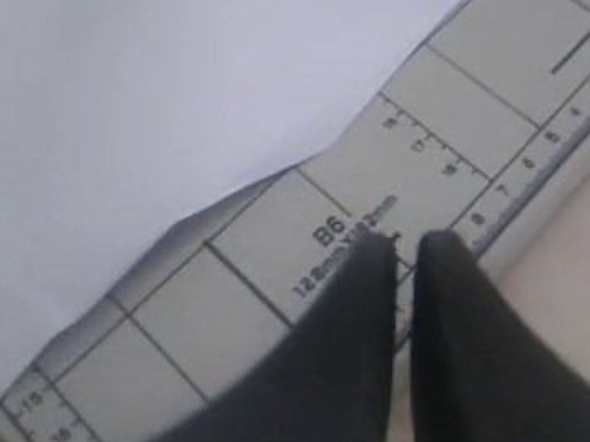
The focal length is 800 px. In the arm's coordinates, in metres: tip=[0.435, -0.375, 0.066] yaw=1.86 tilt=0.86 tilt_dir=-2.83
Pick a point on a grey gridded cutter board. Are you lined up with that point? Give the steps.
Grey gridded cutter board: at (524, 90)
Going straight down, the gripper lands at: (403, 372)
Offset right in the picture ≈ 0.031 m
Offset up in the picture ≈ 0.072 m
Picture right, in the arm's axes = (cos(yaw), sin(yaw)) = (cos(1.86), sin(1.86)) = (-0.285, 0.958)
Picture up, in the arm's axes = (-sin(yaw), cos(yaw)) = (-0.958, -0.285)
Move = offset right × picture right + offset up × picture up = 0.031 × (-0.285, 0.958) + 0.072 × (-0.958, -0.285) = (-0.078, 0.009) m
Target = tip + move = (0.435, -0.375) + (-0.078, 0.009) = (0.357, -0.366) m
Distance to move = √((-0.078)² + 0.009²) = 0.079 m
Lined up (within 0.02 m)? 0.079 ≥ 0.02, so no
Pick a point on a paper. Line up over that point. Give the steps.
Paper: at (188, 35)
Going straight down, the gripper lands at: (403, 372)
Offset right in the picture ≈ -0.060 m
Offset up in the picture ≈ 0.088 m
Picture right, in the arm's axes = (cos(yaw), sin(yaw)) = (cos(1.86), sin(1.86)) = (-0.285, 0.958)
Picture up, in the arm's axes = (-sin(yaw), cos(yaw)) = (-0.958, -0.285)
Move = offset right × picture right + offset up × picture up = -0.060 × (-0.285, 0.958) + 0.088 × (-0.958, -0.285) = (-0.067, -0.083) m
Target = tip + move = (0.435, -0.375) + (-0.067, -0.083) = (0.368, -0.458) m
Distance to move = √((-0.067)² + (-0.083)²) = 0.107 m
Lined up before the move (within 0.02 m)? 0.107 ≥ 0.02, so no
